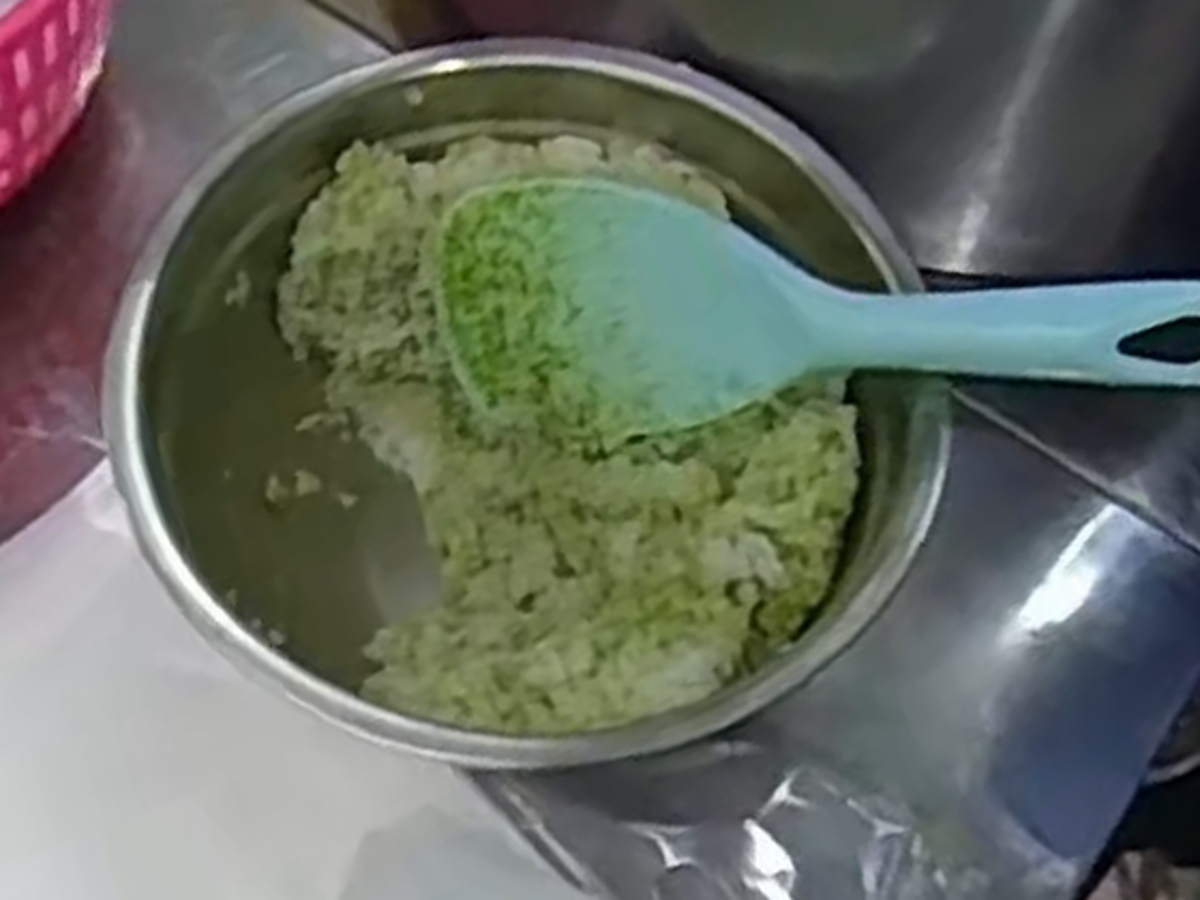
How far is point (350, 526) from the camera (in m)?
0.381
